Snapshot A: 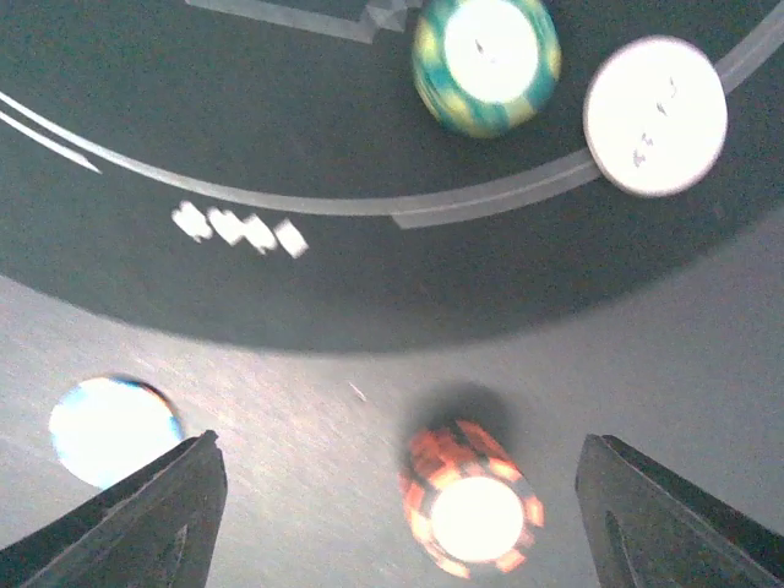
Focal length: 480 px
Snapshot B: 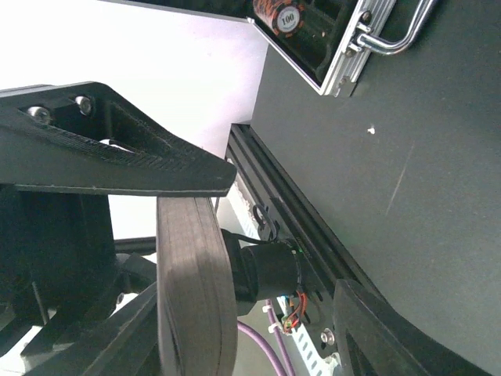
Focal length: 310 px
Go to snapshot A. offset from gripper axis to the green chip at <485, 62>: Right by 0.024 m, up by 0.072 m.
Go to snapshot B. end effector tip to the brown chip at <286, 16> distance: 0.333 m.
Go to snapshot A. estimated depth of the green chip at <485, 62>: 0.138 m.
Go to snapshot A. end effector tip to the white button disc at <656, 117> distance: 0.141 m.
